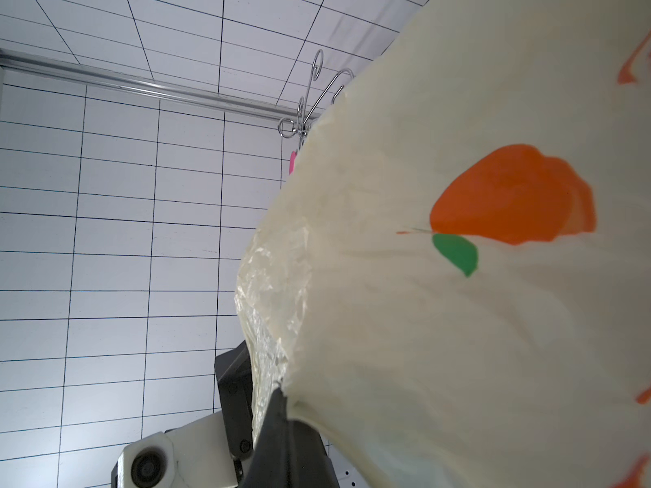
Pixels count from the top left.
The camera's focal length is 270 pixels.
- viewer distance to point <147, 382>: 63 centimetres
- sensor-to-point <89, 356> distance: 57 centimetres
- Euclidean point <89, 356>–point <112, 49>: 64 centimetres
- point <80, 467> z-depth: 56 centimetres
- point <147, 382>–point <80, 467> distance: 21 centimetres
- point <52, 200> depth estimate: 54 centimetres
- point <52, 200> / point <198, 23> distance: 49 centimetres
- camera-to-point <9, 277> distance: 50 centimetres
